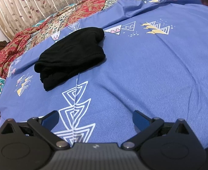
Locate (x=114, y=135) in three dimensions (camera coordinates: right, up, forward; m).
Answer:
(0.017, -0.075, 0.159)

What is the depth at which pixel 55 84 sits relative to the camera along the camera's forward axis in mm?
322

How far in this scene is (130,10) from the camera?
451 mm

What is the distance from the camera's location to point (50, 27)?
639 mm

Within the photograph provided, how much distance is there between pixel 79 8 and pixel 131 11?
0.395 metres

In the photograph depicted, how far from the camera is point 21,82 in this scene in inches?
18.55

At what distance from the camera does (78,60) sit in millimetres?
289

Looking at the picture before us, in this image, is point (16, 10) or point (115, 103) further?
point (16, 10)

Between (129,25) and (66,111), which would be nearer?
(66,111)

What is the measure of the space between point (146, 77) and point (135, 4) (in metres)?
0.473

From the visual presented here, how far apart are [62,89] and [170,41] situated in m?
0.318

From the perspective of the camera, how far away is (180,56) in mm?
196

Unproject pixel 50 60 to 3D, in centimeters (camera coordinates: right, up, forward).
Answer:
(-15.3, 7.0, 29.3)

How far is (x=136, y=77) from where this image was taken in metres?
0.213

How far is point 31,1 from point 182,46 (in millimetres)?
1545

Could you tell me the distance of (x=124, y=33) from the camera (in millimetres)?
367

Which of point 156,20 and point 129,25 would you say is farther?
point 129,25
